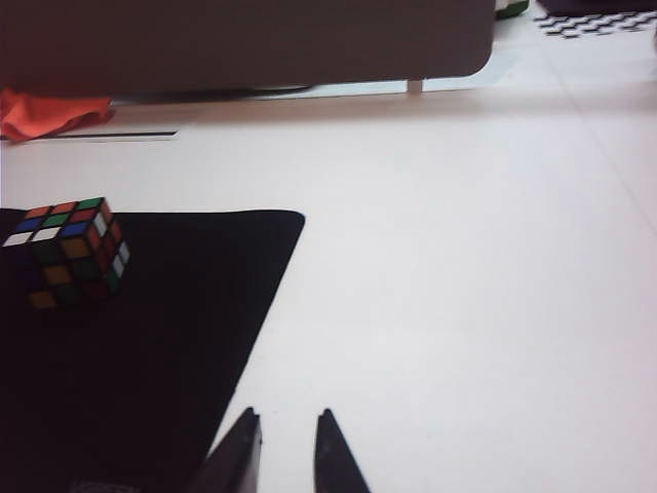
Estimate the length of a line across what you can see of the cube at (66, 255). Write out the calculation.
True size ≈ 7.7 cm
Edges: (57, 204), (75, 303)
Apparent size = √((75 - 57)² + (303 - 204)²) = 101 px
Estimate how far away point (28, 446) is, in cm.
25.2
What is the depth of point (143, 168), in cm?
55.9
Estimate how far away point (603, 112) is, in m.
0.56
